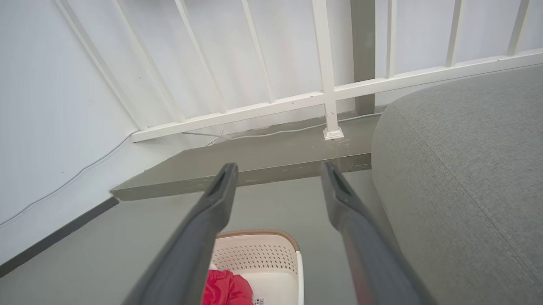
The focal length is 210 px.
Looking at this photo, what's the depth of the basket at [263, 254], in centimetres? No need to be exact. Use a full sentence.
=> Measured from the camera, the basket at [263, 254] is 51cm away.
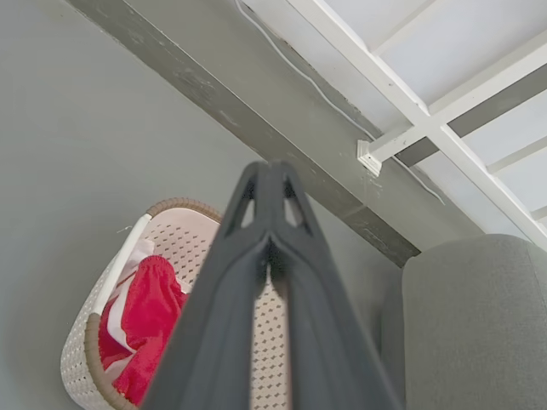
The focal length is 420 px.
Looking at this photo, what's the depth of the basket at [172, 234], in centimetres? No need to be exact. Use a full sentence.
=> Measured from the camera, the basket at [172, 234] is 53cm away.
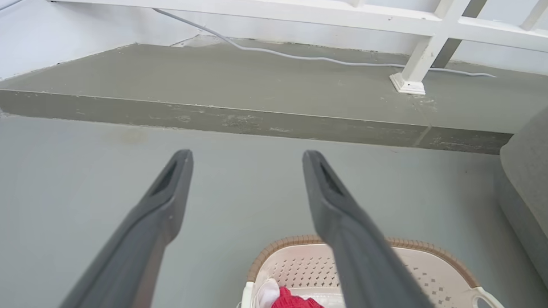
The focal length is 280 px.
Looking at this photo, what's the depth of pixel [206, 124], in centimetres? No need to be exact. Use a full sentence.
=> Measured from the camera, pixel [206, 124] is 64cm away.
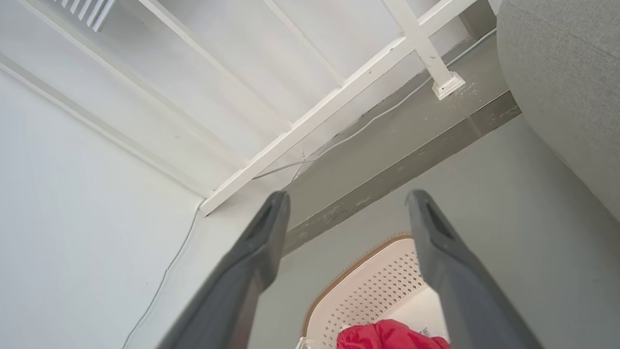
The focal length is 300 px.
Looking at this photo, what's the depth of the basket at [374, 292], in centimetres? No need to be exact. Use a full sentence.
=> Measured from the camera, the basket at [374, 292] is 54cm away.
